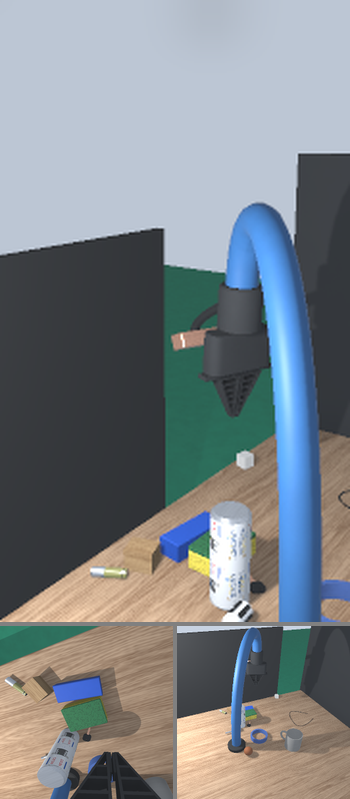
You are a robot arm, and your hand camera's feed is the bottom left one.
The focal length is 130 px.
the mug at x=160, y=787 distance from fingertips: 34.7 centimeters.
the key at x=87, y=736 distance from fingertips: 23.3 centimeters.
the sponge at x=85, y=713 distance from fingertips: 17.6 centimeters.
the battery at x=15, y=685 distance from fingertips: 27.7 centimeters.
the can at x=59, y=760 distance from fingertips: 15.3 centimeters.
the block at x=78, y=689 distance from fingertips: 18.2 centimeters.
